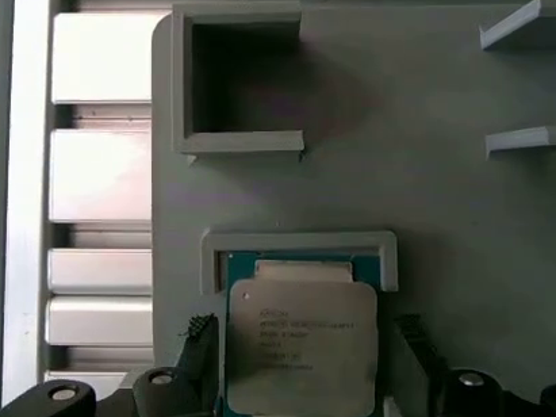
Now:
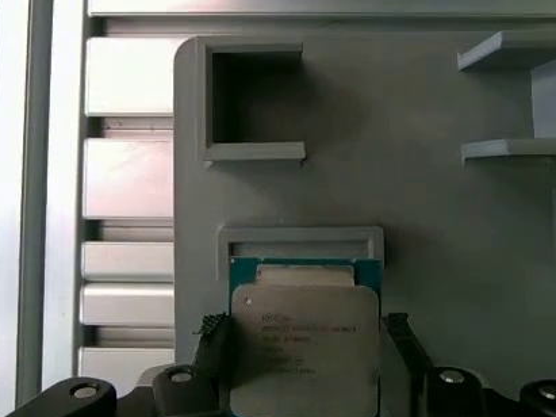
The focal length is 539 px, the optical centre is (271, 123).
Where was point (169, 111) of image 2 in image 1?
[148, 98]
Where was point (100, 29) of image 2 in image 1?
[71, 4]
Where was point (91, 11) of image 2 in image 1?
out of view
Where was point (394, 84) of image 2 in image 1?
[407, 65]
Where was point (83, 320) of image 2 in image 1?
[49, 339]
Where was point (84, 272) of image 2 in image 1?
[51, 284]
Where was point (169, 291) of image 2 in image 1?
[148, 306]
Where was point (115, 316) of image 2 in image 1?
[87, 334]
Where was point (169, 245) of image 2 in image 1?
[148, 253]
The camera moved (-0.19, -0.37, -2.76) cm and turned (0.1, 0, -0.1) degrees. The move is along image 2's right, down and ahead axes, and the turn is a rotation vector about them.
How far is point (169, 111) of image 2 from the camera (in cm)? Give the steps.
Match in image 1: (148, 98)
Lens distortion: small
With the camera's turn undone = (148, 98) rotated by (-0.1, 0, 0.1) degrees = (148, 99)
Parallax in x = 148 - 169 = -21 px
Pixels from centre = 148 - 271 = -123 px
Depth = (focal length * move right - pixels from centre * move ahead) / parallax = (539 * (-0.19) - (-123) * (-2.76)) / (-21) = (-102.41 - 339.48) / (-21) = -441.89 / (-21) = 21.0 cm
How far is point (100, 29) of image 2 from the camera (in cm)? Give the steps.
Match in image 1: (71, 4)
Lens distortion: small
With the camera's turn undone = (71, 4) rotated by (-0.1, 0, 0.1) degrees = (71, 5)
Parallax in x = 71 - 100 = -29 px
Pixels from centre = 71 - 271 = -200 px
Depth = (focal length * move right - pixels from centre * move ahead) / parallax = (539 * (-0.19) - (-200) * (-2.76)) / (-29) = (-102.41 - 552) / (-29) = -654.41 / (-29) = 22.6 cm
